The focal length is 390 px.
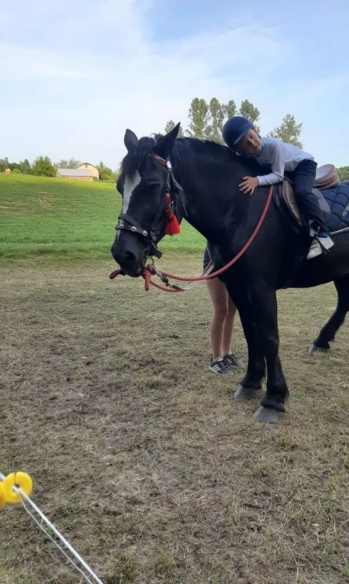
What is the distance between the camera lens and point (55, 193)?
97.8 ft

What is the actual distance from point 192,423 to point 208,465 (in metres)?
0.51

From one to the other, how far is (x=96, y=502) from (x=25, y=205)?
76.9 feet

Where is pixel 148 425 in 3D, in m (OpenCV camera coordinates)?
(-0.20, 1.02, 2.98)

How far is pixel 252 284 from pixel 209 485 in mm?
1406

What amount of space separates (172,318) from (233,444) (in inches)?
119

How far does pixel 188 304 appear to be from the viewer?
6.48m

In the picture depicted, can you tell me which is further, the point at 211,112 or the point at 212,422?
the point at 211,112

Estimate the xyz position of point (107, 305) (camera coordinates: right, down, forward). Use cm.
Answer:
(-107, 22, 623)

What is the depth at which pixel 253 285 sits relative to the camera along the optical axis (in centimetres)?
295

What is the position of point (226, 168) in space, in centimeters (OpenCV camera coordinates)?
(39, -92, 292)

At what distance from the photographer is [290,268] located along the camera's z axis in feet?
10.4

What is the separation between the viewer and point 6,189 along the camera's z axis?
27.9 metres

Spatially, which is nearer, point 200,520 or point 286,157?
point 200,520

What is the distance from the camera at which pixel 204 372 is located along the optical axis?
12.9 feet

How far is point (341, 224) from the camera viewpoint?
129 inches

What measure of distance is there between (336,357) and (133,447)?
103 inches

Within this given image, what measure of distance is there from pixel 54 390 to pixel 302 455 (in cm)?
216

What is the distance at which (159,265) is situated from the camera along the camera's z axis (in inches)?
407

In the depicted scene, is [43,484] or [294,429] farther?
[294,429]

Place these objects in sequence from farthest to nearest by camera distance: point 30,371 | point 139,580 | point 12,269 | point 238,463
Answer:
1. point 12,269
2. point 30,371
3. point 238,463
4. point 139,580

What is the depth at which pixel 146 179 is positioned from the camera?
252 cm

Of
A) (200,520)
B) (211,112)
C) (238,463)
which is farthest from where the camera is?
(211,112)
